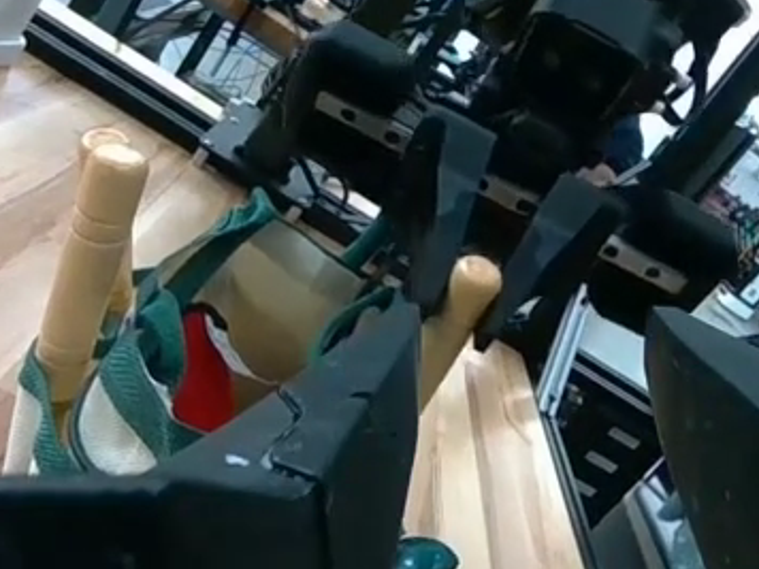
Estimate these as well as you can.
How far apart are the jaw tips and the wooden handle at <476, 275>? My estimate: 11.6 cm.
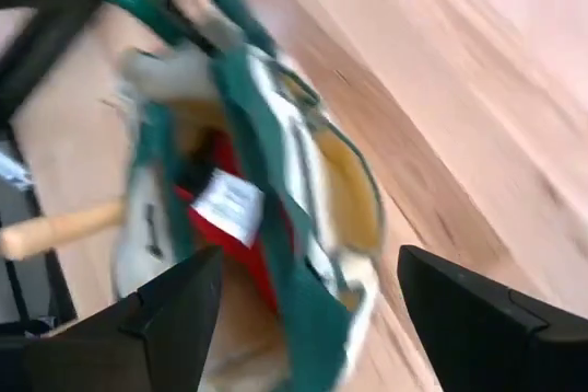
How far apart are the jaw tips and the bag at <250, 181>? My estimate: 6.1 cm.
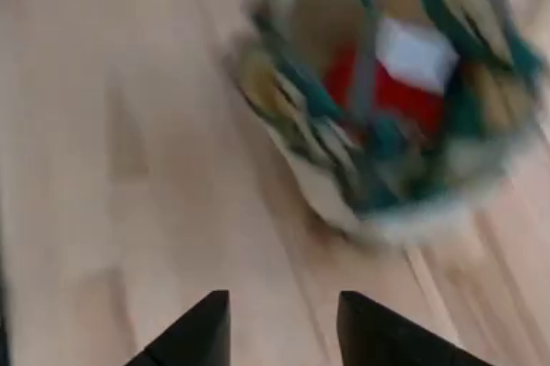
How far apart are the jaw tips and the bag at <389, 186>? My estimate: 14.7 cm.
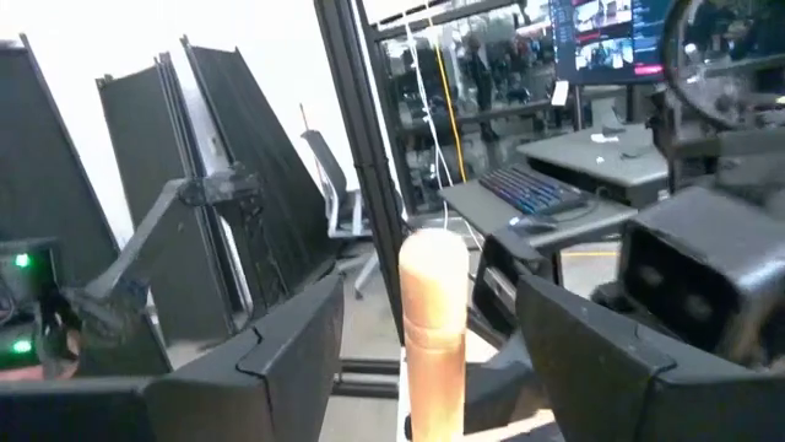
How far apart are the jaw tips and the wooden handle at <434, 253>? My estimate: 1.5 cm.
